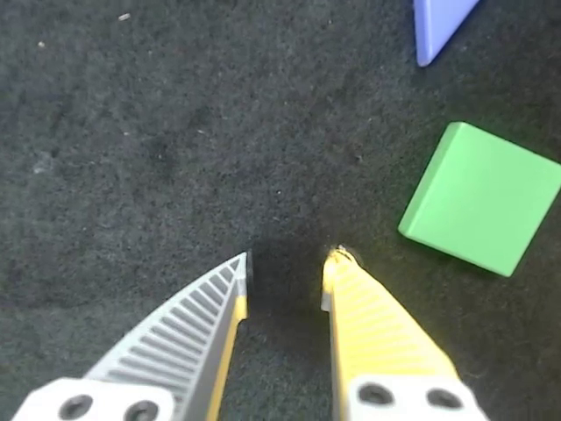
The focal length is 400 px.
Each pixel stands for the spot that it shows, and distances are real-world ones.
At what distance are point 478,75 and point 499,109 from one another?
13mm

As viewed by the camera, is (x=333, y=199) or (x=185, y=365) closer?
(x=185, y=365)

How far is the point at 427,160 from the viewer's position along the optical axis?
13.1 cm

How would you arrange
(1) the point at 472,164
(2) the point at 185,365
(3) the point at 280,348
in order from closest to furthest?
(2) the point at 185,365
(1) the point at 472,164
(3) the point at 280,348

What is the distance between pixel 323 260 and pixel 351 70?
0.210 ft

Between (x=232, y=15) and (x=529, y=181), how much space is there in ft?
0.345

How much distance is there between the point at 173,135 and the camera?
13.4 cm

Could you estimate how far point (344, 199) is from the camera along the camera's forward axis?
136mm

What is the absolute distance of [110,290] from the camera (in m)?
0.147

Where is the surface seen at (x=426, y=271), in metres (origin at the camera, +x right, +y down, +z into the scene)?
(0.054, 0.023, 0.140)

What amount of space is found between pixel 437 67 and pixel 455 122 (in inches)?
0.72

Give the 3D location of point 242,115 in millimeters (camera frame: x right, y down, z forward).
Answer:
(-9, -30, 131)

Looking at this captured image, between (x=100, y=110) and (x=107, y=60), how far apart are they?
0.053 feet

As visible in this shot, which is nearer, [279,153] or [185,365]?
[185,365]

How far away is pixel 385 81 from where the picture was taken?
127mm

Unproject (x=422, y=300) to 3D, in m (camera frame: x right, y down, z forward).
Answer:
(0.054, 0.034, 0.142)

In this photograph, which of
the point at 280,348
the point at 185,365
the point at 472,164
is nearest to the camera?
the point at 185,365

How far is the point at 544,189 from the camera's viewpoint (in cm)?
12.4

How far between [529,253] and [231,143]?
4.23 inches

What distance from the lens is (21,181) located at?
0.140m

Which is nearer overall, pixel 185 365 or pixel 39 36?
pixel 185 365

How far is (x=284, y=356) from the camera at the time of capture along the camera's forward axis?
5.90 inches

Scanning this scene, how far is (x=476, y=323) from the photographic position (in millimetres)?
143
